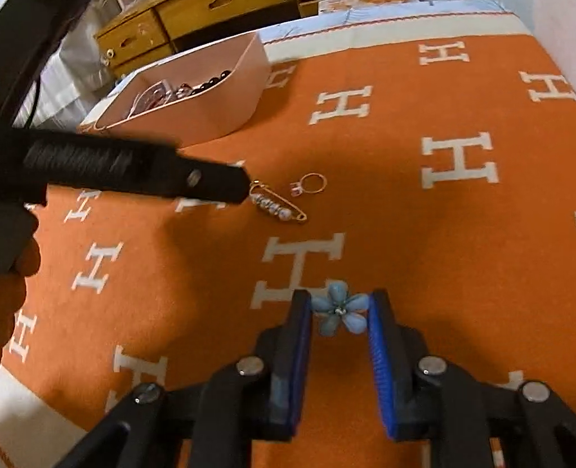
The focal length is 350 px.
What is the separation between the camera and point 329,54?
325 millimetres

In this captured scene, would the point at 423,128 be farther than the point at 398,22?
No

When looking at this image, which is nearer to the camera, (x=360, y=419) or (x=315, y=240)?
(x=360, y=419)

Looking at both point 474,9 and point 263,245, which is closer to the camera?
point 263,245

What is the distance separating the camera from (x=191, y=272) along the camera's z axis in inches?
8.16

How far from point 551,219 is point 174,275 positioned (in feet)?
0.729

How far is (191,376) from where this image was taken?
165mm

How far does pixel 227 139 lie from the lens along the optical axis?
28.3 centimetres

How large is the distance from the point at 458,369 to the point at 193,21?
49.67 inches

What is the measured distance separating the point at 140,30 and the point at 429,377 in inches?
54.38

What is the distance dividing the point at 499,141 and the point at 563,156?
0.147ft

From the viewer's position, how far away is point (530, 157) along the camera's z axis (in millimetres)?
166

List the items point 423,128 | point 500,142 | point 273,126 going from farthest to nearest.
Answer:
1. point 273,126
2. point 423,128
3. point 500,142

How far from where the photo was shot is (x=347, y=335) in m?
0.150

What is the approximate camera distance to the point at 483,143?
0.186m

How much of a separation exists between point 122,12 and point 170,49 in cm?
39.7

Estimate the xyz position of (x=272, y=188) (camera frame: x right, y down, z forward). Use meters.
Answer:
(-0.010, -0.029, 0.225)

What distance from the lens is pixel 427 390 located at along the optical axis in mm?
72

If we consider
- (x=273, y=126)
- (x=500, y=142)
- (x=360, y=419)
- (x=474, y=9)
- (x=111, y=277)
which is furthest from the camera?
(x=474, y=9)

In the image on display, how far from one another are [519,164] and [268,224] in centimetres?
15.7

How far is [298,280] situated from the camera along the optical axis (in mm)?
177

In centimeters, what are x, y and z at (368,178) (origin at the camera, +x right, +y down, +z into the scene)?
(4.8, -3.3, 20.1)

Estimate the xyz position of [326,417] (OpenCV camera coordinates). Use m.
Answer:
(0.014, 0.078, 0.132)
